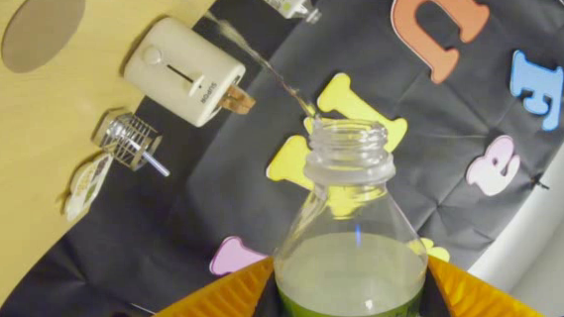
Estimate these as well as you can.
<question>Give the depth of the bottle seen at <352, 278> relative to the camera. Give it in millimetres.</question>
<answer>101 mm</answer>
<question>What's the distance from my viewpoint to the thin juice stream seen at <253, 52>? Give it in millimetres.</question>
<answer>690 mm</answer>
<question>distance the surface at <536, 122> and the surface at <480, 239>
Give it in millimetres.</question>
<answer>589 mm</answer>
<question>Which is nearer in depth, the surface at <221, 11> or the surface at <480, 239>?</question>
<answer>the surface at <221, 11></answer>
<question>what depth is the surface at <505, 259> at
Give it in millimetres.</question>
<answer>1207 mm</answer>
